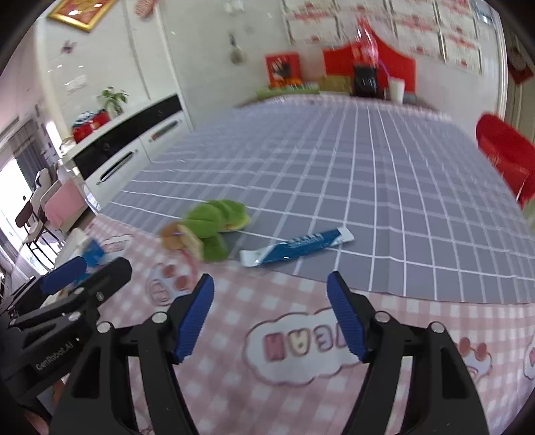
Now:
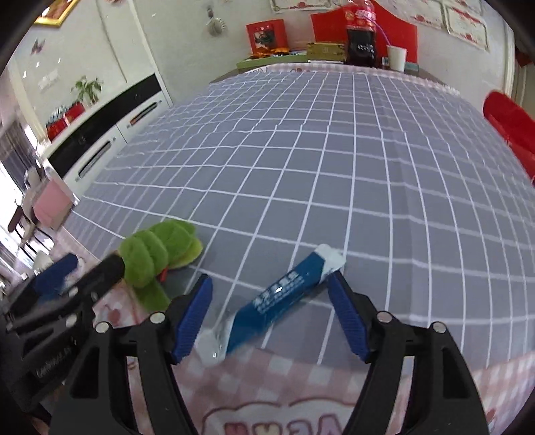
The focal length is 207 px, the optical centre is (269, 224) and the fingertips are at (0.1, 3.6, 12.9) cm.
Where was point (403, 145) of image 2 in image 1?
[389, 162]
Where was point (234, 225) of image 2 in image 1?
[271, 207]
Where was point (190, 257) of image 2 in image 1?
[241, 224]
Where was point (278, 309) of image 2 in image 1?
[306, 247]
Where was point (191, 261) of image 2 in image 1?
[241, 227]
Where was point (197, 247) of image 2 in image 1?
[246, 219]
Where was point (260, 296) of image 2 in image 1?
[294, 239]
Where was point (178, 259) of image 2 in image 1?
[233, 223]
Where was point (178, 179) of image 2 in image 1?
[221, 179]
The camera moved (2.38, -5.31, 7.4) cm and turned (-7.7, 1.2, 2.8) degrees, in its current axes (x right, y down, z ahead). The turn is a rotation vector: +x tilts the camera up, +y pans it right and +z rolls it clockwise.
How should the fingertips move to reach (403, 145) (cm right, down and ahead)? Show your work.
Same point in image 1: (389, 162)
Lens distortion: too large to triangulate
Depth by eye: about 19.2 cm
Right of the camera: about 15.7 cm
Down from the camera: about -9.3 cm
From the fingertips = (right, down, depth) - fingertips = (15.7, -9.3, 19.2) - (0.1, 3.6, 12.9) = (15.6, -12.9, 6.3) cm
Would closing now pinch that exact spot? no
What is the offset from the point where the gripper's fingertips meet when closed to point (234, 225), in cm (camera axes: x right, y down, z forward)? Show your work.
Same point in image 1: (271, 207)
Lens distortion: small
Corrected for the turn = (271, 207) rotated by (7.7, -1.2, -2.8) degrees = (265, 179)
Disparity in y = 179 - 225 = -46 px
Pixels from centre = 179 - 224 = -45 px
Depth = (focal length * move down - pixels from centre * move ahead) / disparity = (207 * (-5.31) - (-45) * 7.4) / (-46) = (-1099.17 - (-333)) / (-46) = -766.17 / (-46) = 16.7 cm
Right of the camera = (x - centre x) * depth / focal length = (234 - 269) * 16.7 / 207 = -2.8 cm
Down from the camera = (y - centre y) * depth / focal length = (225 - 224) * 16.7 / 207 = 0.1 cm
From the fingertips = (right, down, depth) - fingertips = (-2.8, 0.1, 16.7) - (0.1, 3.6, 12.9) = (-2.9, -3.5, 3.8) cm
Would closing now pinch that exact spot? no
